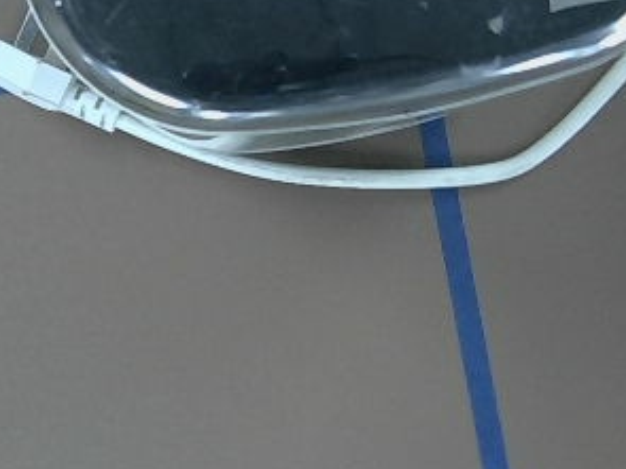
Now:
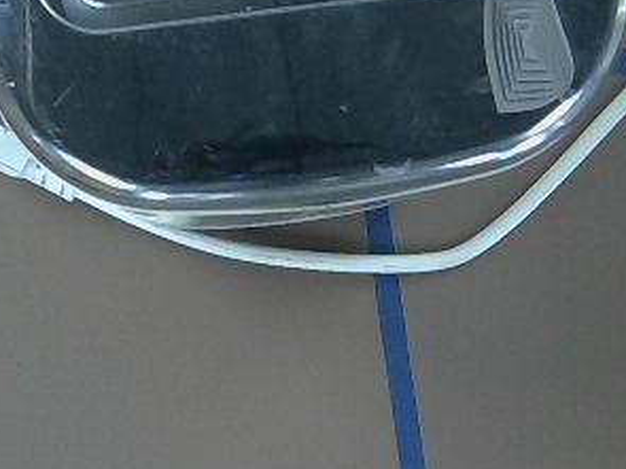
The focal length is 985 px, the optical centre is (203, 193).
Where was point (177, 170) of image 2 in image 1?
[243, 86]
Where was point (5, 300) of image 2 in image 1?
[50, 239]
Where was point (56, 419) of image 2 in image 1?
[112, 357]
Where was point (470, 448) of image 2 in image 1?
[541, 361]
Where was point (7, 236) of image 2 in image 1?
[47, 173]
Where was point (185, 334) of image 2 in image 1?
[239, 262]
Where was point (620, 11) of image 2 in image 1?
out of view
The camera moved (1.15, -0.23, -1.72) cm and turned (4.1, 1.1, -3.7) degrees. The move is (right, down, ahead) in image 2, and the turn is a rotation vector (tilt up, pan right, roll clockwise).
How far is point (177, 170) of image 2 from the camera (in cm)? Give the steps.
In image 1: (243, 86)
Lens distortion: small
Corrected for the turn = (243, 86) rotated by (-4.1, -1.1, 3.7) degrees = (228, 159)
Shift in x = 228 − 177 = 51 px
Pixels from centre = 228 − 203 = 25 px
Depth = (focal length × move right − pixels from centre × move ahead) / shift = (985 × 1.15 − 25 × (-1.72)) / 51 = (1132.75 − (-43)) / 51 = 1175.75 / 51 = 23.1 cm
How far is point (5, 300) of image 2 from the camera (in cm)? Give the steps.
In image 1: (50, 239)
Lens distortion: small
Corrected for the turn = (50, 239) rotated by (-4.1, -1.1, 3.7) degrees = (25, 300)
Shift in x = 25 − 5 = 20 px
Pixels from centre = 25 − 203 = -178 px
Depth = (focal length × move right − pixels from centre × move ahead) / shift = (985 × 1.15 − (-178) × (-1.72)) / 20 = (1132.75 − 306.16) / 20 = 826.59 / 20 = 41.3 cm
